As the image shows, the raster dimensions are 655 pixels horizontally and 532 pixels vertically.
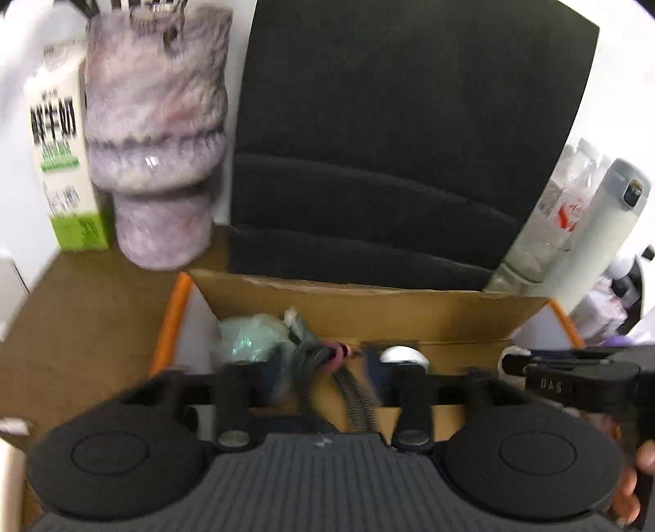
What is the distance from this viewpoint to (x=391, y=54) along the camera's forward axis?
16.1cm

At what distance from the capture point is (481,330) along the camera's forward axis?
26.9 centimetres

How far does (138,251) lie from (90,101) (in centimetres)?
15.3

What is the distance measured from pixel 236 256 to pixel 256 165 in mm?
89

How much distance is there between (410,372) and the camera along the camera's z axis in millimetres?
93

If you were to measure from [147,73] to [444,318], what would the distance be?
298mm

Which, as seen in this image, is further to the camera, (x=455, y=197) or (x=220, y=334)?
(x=455, y=197)

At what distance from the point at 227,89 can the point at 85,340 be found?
0.251 meters

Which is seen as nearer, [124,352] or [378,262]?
[124,352]

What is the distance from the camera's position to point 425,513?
38mm

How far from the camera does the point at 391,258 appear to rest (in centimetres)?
27.1

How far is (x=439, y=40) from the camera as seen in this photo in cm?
15.1

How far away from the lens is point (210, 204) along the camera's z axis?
11.25 inches

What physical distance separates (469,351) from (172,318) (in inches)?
10.29

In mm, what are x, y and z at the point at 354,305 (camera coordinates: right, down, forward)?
(21, 22, 221)

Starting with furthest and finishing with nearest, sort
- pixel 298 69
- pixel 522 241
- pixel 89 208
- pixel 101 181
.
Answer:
pixel 522 241 → pixel 89 208 → pixel 101 181 → pixel 298 69

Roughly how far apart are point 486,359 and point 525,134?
0.213 m

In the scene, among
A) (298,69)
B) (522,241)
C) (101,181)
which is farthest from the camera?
(522,241)

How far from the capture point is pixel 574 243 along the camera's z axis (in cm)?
26.8

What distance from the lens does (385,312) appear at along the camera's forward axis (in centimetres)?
23.2

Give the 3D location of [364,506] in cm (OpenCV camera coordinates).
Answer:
(0.7, 3.9, 4.1)

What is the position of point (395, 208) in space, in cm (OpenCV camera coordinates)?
(5.7, -5.3, 24.0)

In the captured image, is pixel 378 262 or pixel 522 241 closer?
pixel 378 262
